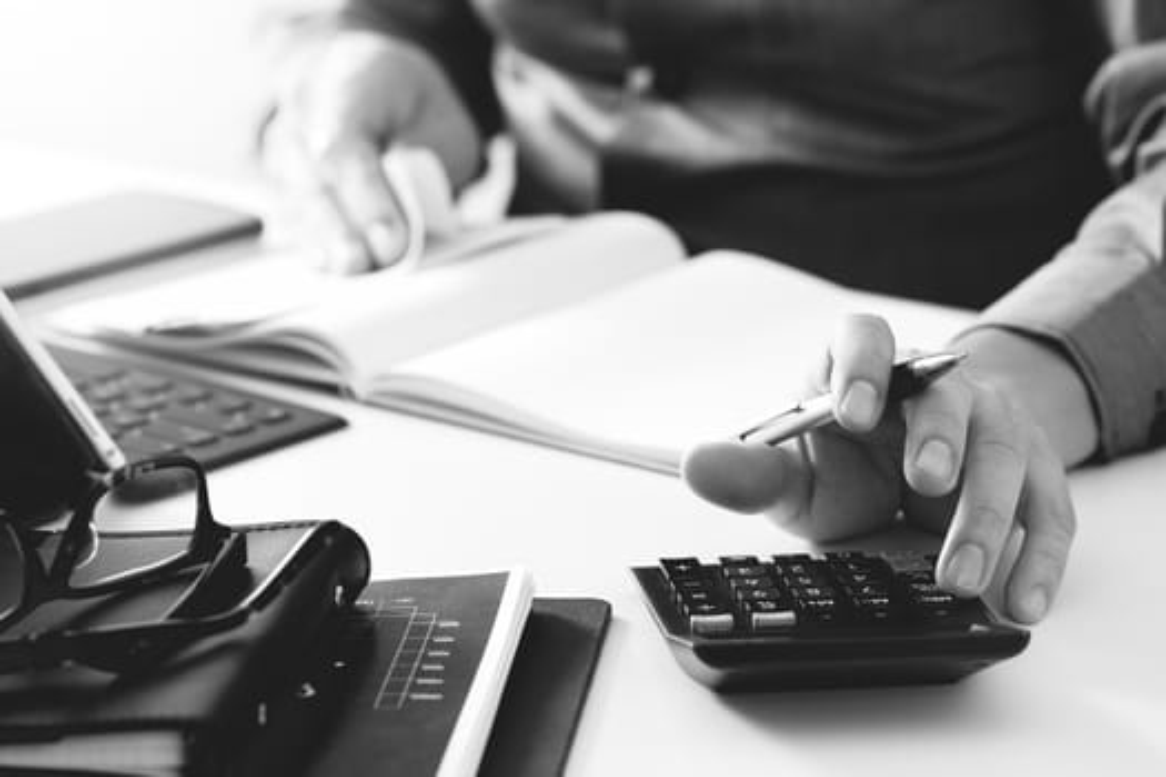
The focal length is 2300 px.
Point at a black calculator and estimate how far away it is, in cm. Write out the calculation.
Position in the image: (820, 622)
Edges: (651, 609), (1024, 636)
Apparent span = √((1024 − 651)² + (636 − 609)²) = 374 px
Real span ≈ 11.2 cm
Depth = focal length × real span ÷ apparent span = 2300 × 11.2 ÷ 374 = 68.9 cm
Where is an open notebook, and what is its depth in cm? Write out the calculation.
Position in the image: (529, 334)
Edges: (56, 320), (942, 340)
Apparent span = √((942 − 56)² + (340 − 320)²) = 886 px
Real span ≈ 37.1 cm
Depth = focal length × real span ÷ apparent span = 2300 × 37.1 ÷ 886 = 96.3 cm
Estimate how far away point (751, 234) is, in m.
1.27
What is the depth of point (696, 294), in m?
1.02
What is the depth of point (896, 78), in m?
1.21
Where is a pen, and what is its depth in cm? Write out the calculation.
Position in the image: (822, 405)
Edges: (742, 440), (965, 356)
Apparent span = √((965 − 742)² + (440 − 356)²) = 238 px
Real span ≈ 7.6 cm
Depth = focal length × real span ÷ apparent span = 2300 × 7.6 ÷ 238 = 73.4 cm
